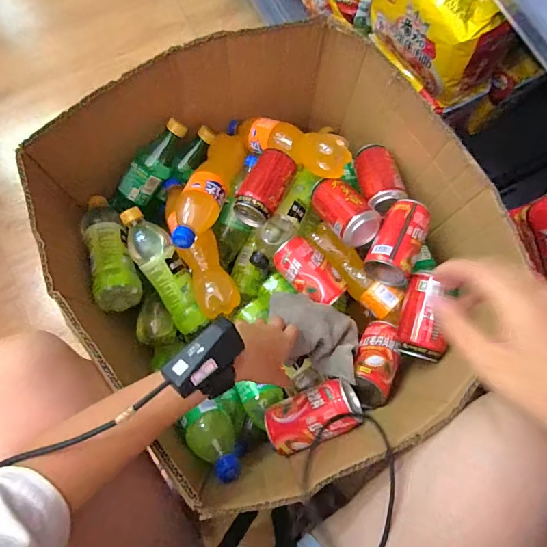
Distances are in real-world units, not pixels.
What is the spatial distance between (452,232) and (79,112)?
55.7cm

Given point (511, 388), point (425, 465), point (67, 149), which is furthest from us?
point (67, 149)

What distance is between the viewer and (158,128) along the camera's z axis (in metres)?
0.617

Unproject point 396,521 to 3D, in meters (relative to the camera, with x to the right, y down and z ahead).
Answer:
(0.124, 0.249, 0.382)

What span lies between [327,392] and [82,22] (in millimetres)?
1074

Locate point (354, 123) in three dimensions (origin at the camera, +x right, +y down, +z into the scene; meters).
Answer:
(0.143, -0.265, 0.672)

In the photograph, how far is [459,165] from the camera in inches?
20.35

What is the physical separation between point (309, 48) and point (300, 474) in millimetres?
603

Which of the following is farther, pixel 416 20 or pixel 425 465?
pixel 416 20

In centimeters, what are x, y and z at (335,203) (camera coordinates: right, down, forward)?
(9.1, -10.3, 56.1)

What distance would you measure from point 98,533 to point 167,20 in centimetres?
110.1

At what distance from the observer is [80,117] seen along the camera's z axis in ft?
1.632

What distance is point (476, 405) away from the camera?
38.7cm

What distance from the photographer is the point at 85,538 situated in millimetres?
368

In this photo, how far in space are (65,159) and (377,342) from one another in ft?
1.624

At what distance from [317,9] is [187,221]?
0.560 metres

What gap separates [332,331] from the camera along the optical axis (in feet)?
1.719

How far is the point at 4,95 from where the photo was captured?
3.007ft

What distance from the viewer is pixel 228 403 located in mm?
565

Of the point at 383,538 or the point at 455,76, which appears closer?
the point at 383,538

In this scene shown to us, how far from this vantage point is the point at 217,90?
61.5 centimetres

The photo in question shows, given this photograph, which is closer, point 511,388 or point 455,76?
point 511,388

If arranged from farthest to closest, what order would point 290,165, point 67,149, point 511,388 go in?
1. point 290,165
2. point 67,149
3. point 511,388
